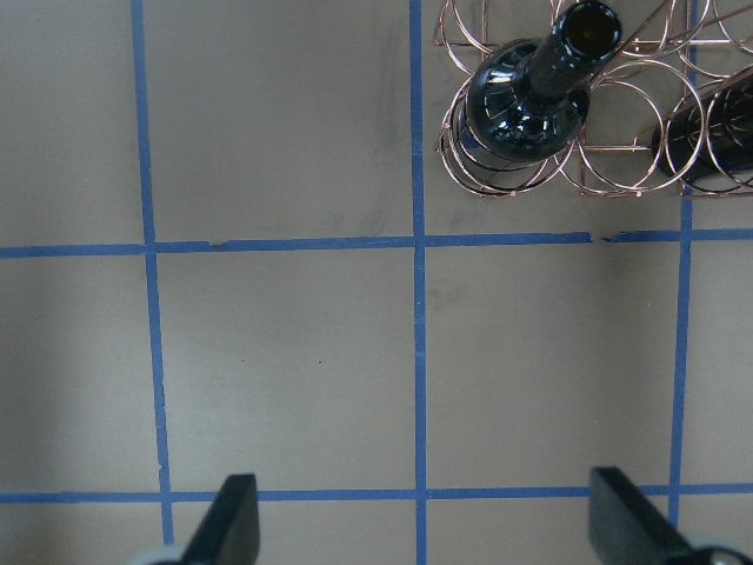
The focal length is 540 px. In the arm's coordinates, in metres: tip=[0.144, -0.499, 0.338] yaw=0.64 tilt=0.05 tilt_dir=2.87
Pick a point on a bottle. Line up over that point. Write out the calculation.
Bottle: pixel (524, 111)
Going straight down, the gripper lands at: (405, 326)
Error right in the image ~ 0.065 m
Error up in the image ~ 0.144 m
Image right, in the arm's axes = (cos(yaw), sin(yaw)) = (cos(0.64), sin(0.64)) = (0.802, 0.597)
Image up, in the arm's axes = (-sin(yaw), cos(yaw)) = (-0.597, 0.802)
Move = error right * image right + error up * image up = 0.065 * (0.802, 0.597) + 0.144 * (-0.597, 0.802) = (-0.034, 0.154) m
Target = tip + move = (0.144, -0.499) + (-0.034, 0.154) = (0.110, -0.345) m
Length of the move = sqrt((-0.034)**2 + 0.154**2) = 0.158 m
Lined up before moving (within 0.02 m)? 0.158 >= 0.02, so no
